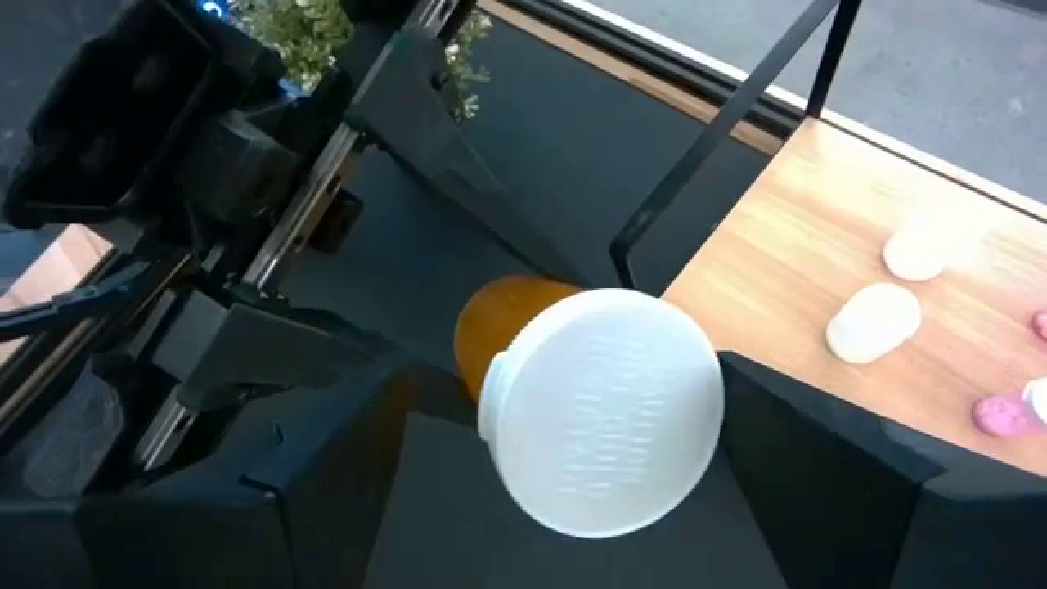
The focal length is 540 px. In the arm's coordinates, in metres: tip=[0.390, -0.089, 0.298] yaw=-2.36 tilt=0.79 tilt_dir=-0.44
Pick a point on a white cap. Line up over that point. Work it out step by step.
White cap: at (604, 408)
Going straight down, the gripper lands at: (573, 384)
Error right in the image ~ 0.009 m
Error up in the image ~ -0.007 m
Image right, in the arm's axes = (cos(yaw), sin(yaw)) = (cos(-2.36), sin(-2.36)) = (-0.710, -0.704)
Image up, in the arm's axes = (-sin(yaw), cos(yaw)) = (0.704, -0.710)
Move = error right * image right + error up * image up = 0.009 * (-0.710, -0.704) + (-0.007) * (0.704, -0.710) = (-0.011, -0.001) m
Target = tip + move = (0.390, -0.089) + (-0.011, -0.001) = (0.379, -0.090) m
Distance to move = sqrt((-0.011)**2 + (-0.001)**2) = 0.011 m
Lined up before moving (within 0.02 m)? 0.011 < 0.02, so yes
